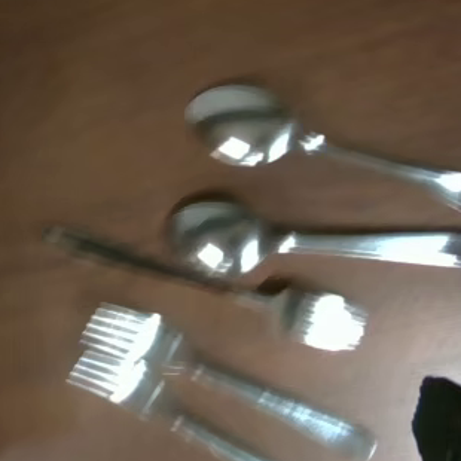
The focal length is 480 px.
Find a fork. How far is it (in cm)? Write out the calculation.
Position in the image: (127, 333)
Edge pixels: (92, 318), (373, 435)
Apparent span = √((373 − 92)² + (435 − 318)²) = 304 px
Physical span ≈ 18.9 cm
Distance = focal length × physical span ÷ apparent span = 480 × 18.9 ÷ 304 = 29.8 cm
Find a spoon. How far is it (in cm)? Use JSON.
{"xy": [222, 240], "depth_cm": 29.5}
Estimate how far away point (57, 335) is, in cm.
31.2
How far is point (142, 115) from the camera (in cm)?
29.4
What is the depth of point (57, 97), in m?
0.298
